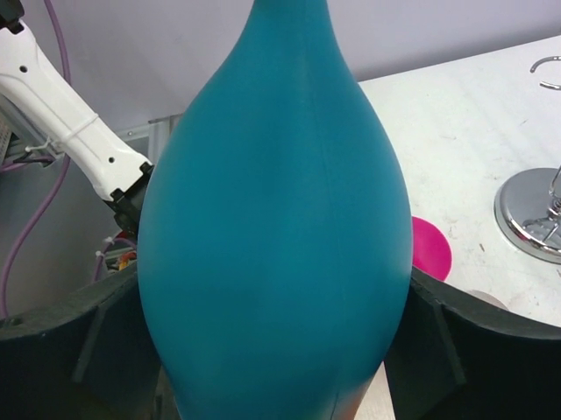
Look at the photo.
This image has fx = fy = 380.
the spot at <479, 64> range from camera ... 71cm
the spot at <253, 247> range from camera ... 7cm
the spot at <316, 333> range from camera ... 8cm
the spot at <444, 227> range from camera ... 53cm
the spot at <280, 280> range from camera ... 7cm
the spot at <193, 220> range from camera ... 8cm
